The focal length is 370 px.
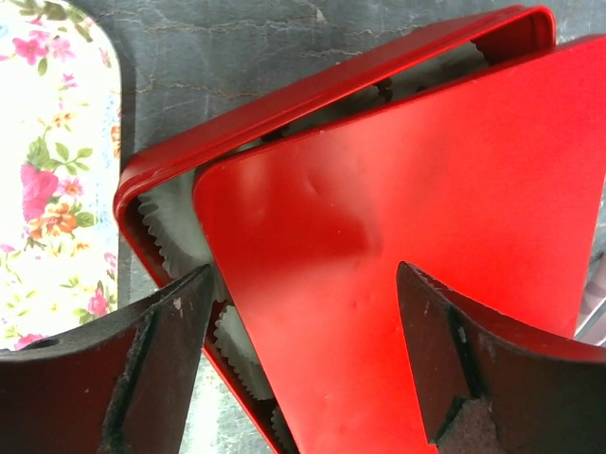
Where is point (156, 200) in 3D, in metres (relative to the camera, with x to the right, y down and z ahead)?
(-0.076, -0.014, 0.184)

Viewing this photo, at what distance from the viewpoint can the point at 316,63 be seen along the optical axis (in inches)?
7.50

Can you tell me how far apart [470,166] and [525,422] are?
0.114m

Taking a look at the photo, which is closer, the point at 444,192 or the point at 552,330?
the point at 444,192

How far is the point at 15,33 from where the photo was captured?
14.0cm

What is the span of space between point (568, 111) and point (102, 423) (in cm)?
20.3

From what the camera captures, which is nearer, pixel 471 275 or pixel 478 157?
pixel 478 157

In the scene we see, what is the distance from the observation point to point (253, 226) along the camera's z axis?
0.133m

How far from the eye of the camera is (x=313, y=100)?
0.136 meters

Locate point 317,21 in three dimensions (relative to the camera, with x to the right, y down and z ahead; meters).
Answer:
(0.004, -0.103, 0.183)

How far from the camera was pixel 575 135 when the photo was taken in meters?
0.172

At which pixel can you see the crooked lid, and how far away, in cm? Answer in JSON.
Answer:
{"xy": [407, 189], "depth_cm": 14.9}

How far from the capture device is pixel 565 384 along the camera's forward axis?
5.3 centimetres

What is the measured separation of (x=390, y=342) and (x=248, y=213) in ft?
0.316

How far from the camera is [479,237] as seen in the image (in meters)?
0.174

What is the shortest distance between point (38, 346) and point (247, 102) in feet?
0.468

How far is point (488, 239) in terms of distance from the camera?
177 millimetres

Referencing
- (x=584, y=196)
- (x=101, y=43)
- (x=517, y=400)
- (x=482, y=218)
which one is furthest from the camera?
(x=584, y=196)
